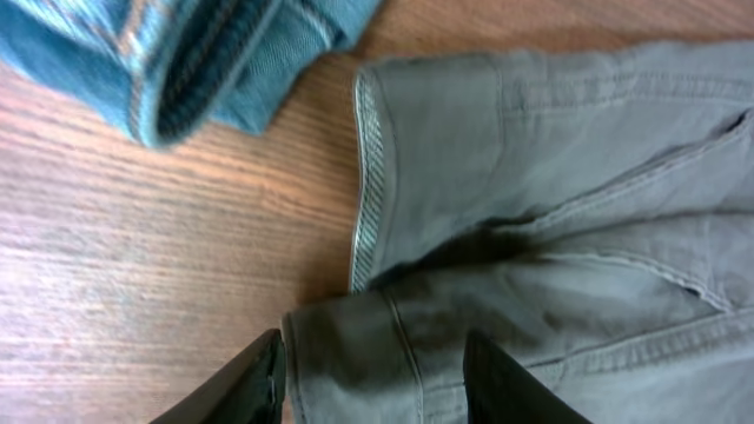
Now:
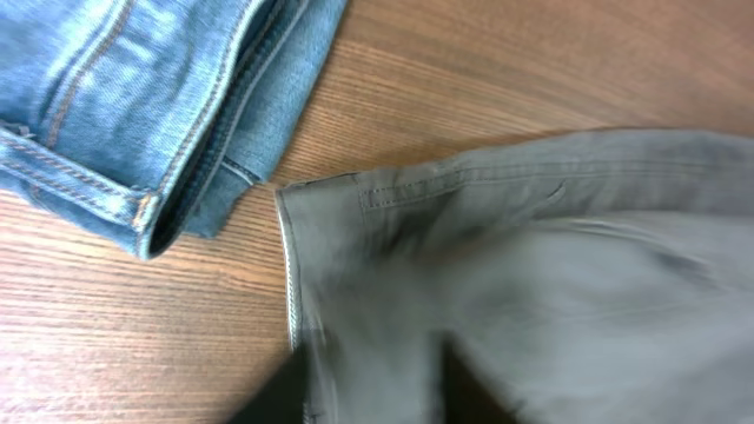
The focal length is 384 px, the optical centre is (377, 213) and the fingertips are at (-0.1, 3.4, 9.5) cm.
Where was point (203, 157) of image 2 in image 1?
out of view
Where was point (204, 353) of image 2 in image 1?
[238, 300]
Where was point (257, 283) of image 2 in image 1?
[316, 209]
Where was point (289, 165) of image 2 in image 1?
[381, 29]
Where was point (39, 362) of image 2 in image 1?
[6, 295]
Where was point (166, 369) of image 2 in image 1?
[186, 316]
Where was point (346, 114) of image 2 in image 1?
out of view
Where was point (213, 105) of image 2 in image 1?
out of view
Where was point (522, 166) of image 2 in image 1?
[712, 80]
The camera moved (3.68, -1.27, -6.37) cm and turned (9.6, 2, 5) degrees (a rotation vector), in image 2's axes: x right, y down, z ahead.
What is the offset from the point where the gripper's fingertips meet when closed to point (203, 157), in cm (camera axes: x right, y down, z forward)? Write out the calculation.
In image 1: out of view, so can't triangulate
Depth ≈ 15.5 cm
Right of the camera = (x - centre x) × depth / focal length = (203 - 377) × 15.5 / 384 = -7.0 cm
Down from the camera = (y - centre y) × depth / focal length = (157 - 213) × 15.5 / 384 = -2.3 cm
From the fingertips = (right, down, depth) - fingertips = (-7.0, -2.3, 15.5) - (-0.1, 3.4, 9.5) = (-6.9, -5.7, 6.0) cm
Between the fingers? no
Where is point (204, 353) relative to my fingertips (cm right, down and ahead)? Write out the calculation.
In image 1: (238, 300)
Lens distortion: small
Corrected for the turn = (238, 300) rotated by (-9.6, -2, -5) degrees = (226, 386)
Disparity in y = 386 - 353 = 33 px
Pixels from centre = 386 - 213 = 173 px
Depth = (focal length × move down - pixels from centre × move ahead) / disparity = (384 × (-1.27) - 173 × (-6.37)) / 33 = (-487.68 - (-1102.01)) / 33 = 614.33 / 33 = 18.6 cm
Right of the camera = (x - centre x) × depth / focal length = (204 - 377) × 18.6 / 384 = -8.4 cm
Down from the camera = (y - centre y) × depth / focal length = (353 - 213) × 18.6 / 384 = 6.8 cm
From the fingertips = (right, down, depth) - fingertips = (-8.4, 6.8, 18.6) - (-0.1, 3.4, 9.5) = (-8.3, 3.4, 9.1) cm
Between the fingers? no
